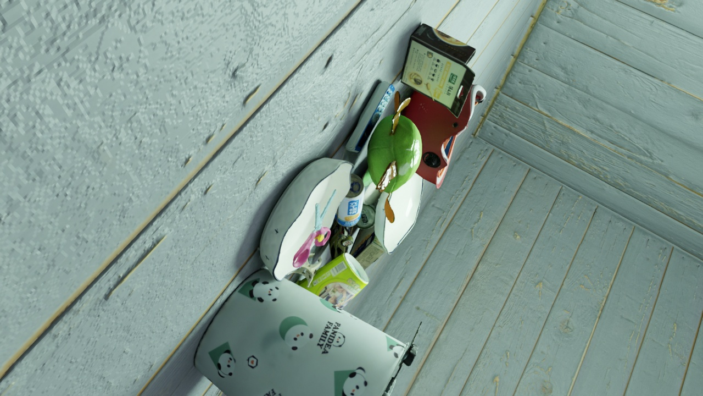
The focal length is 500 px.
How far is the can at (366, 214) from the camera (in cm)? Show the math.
Opposite edges: (372, 204), (363, 228)
Actual size parallel to the image plane ≈ 5.7 cm
Size in the image = √((372 - 363)² + (228 - 204)²) = 26 px
Depth = focal length · actual size / size in the image = 500 · 5.7 / 26 = 109.6 cm
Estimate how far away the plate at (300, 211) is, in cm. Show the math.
Opposite edges: (329, 157), (277, 280)
Actual size parallel to the image plane ≈ 19.8 cm
Size in the image = √((329 - 277)² + (280 - 157)²) = 134 px
Depth = focal length · actual size / size in the image = 500 · 19.8 / 134 = 73.9 cm
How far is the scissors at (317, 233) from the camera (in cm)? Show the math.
Opposite edges: (334, 189), (301, 266)
Actual size parallel to the image plane ≈ 11.9 cm
Size in the image = √((334 - 301)² + (266 - 189)²) = 84 px
Depth = focal length · actual size / size in the image = 500 · 11.9 / 84 = 70.8 cm
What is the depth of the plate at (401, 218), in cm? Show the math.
Opposite edges: (413, 175), (390, 252)
Actual size parallel to the image plane ≈ 18.1 cm
Size in the image = √((413 - 390)² + (252 - 175)²) = 80 px
Depth = focal length · actual size / size in the image = 500 · 18.1 / 80 = 113.1 cm
